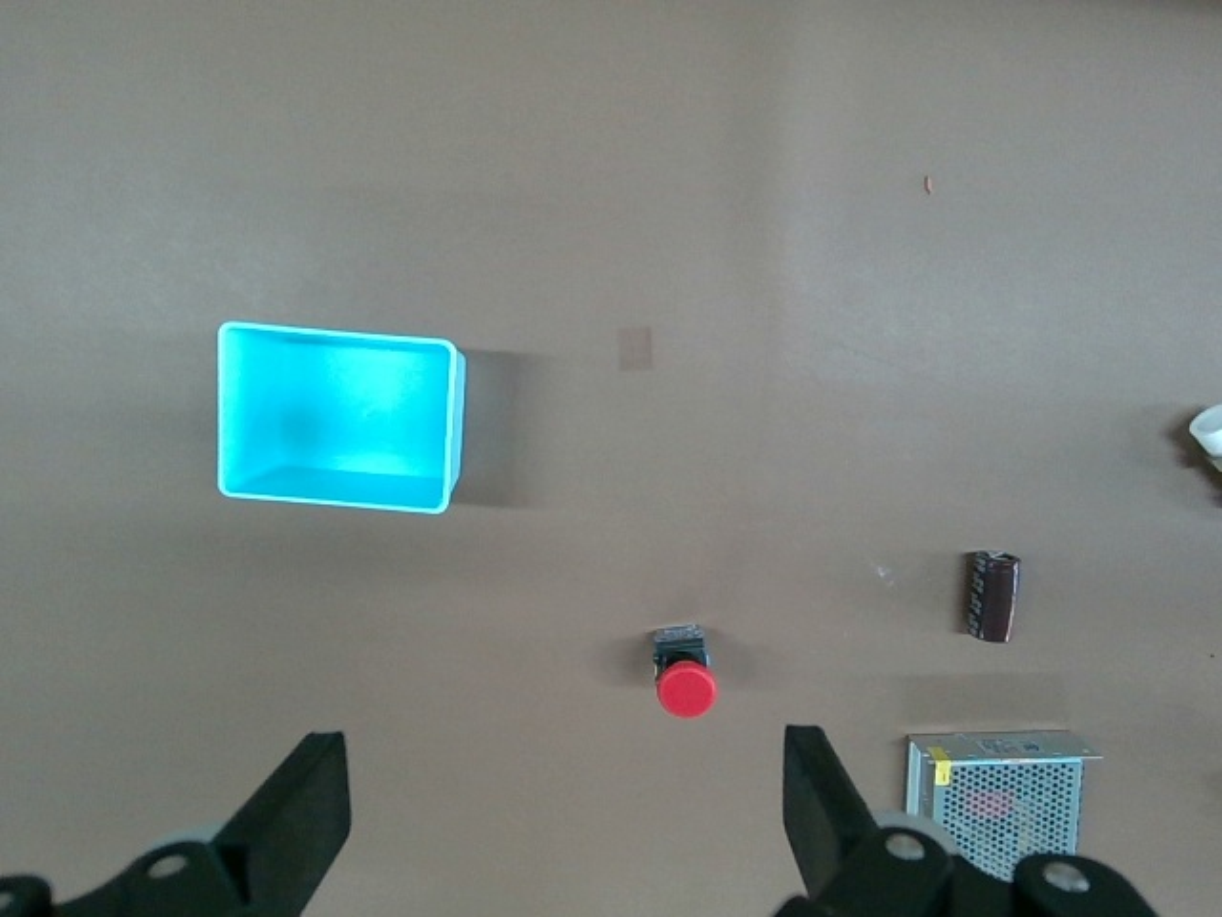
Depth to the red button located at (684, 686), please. approx. 481 mm
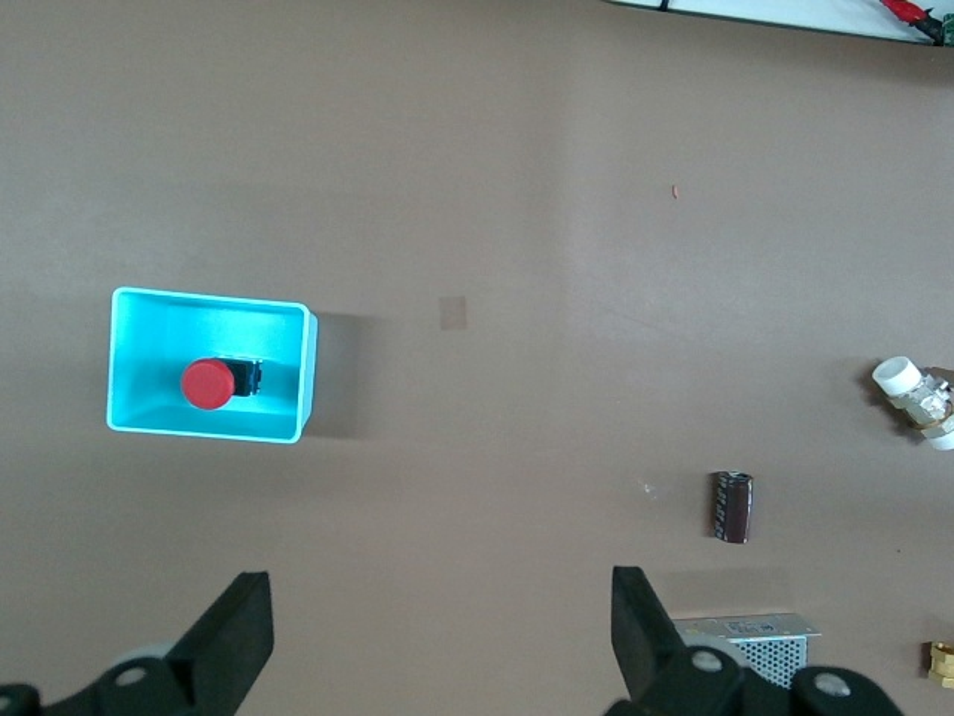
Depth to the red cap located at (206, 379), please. approx. 428 mm
